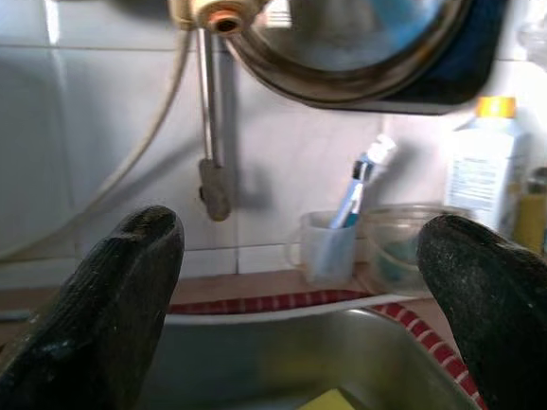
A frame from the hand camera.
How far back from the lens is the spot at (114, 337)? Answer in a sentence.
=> Measured from the camera, the spot at (114, 337) is 6.4 cm away.
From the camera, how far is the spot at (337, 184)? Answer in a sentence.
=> The estimated depth of the spot at (337, 184) from the camera is 49.0 cm.
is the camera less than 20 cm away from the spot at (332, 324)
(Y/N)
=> N.
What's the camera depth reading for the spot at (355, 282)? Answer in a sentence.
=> The spot at (355, 282) has a depth from the camera of 45.6 cm.
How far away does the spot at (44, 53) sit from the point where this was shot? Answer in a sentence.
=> From the lens, the spot at (44, 53) is about 38.5 cm away.
